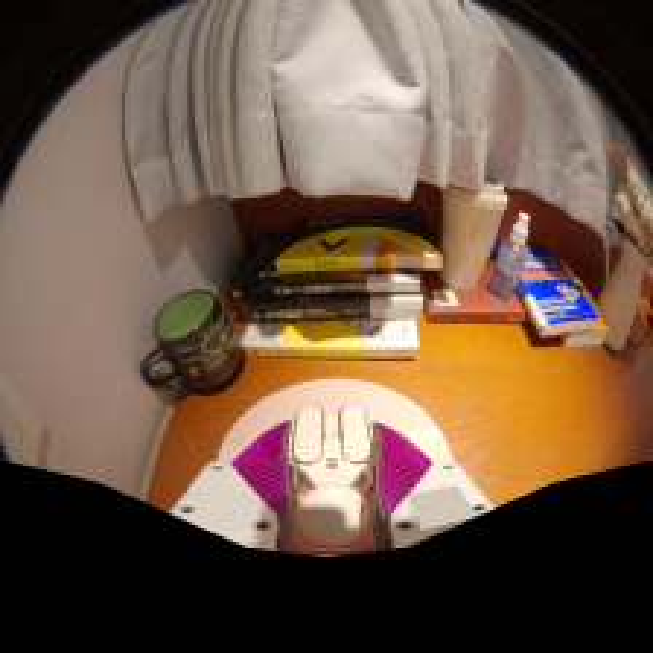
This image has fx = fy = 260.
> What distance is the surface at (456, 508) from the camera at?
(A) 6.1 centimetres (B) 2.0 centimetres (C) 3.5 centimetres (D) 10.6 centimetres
A
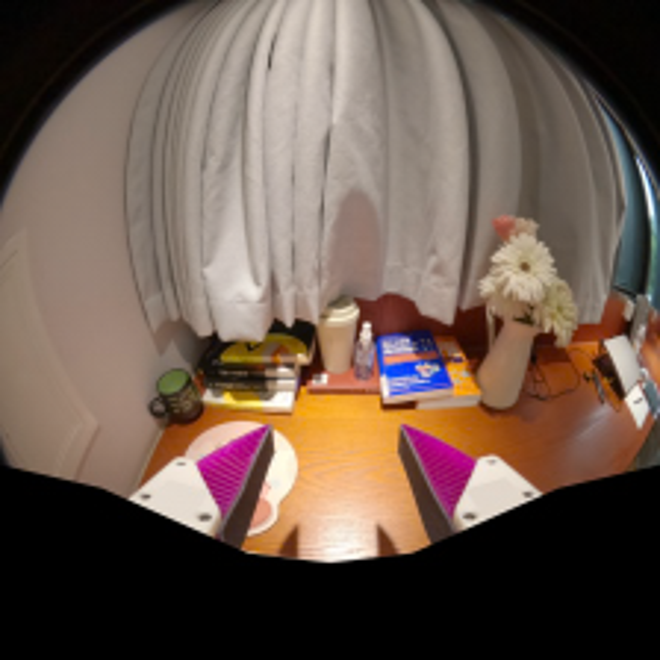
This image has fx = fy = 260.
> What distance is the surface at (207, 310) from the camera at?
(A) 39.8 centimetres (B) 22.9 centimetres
A
